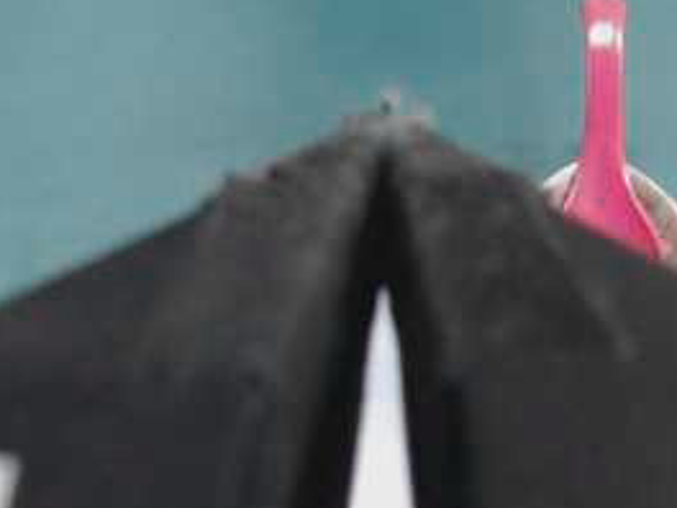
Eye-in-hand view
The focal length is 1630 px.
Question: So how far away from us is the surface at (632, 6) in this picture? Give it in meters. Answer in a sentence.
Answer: I'd estimate 0.693m.

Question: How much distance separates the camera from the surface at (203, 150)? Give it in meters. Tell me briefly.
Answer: Approximately 0.611m.

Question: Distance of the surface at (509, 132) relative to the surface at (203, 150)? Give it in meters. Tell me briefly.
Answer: Straight line: 0.116m.

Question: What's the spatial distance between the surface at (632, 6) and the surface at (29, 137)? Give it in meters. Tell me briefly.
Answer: Roughly 0.261m in a straight line.

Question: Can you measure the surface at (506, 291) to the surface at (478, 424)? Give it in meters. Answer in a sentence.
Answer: I get 0.013m.

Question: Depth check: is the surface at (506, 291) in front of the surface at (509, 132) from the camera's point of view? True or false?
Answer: True

